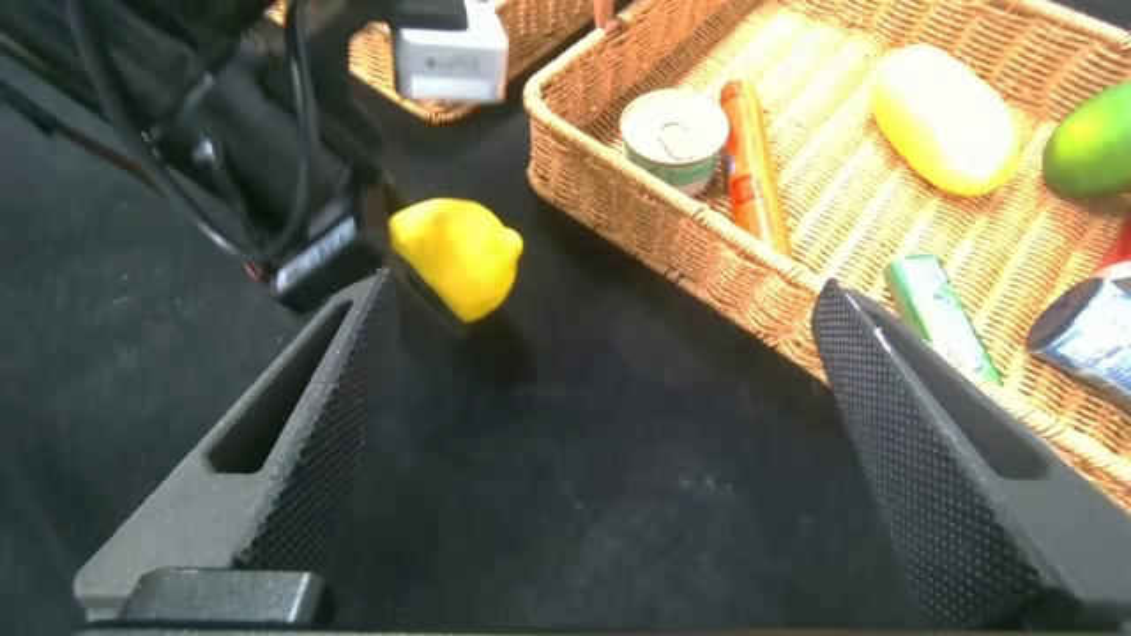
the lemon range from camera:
275 millimeters
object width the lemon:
65 millimeters
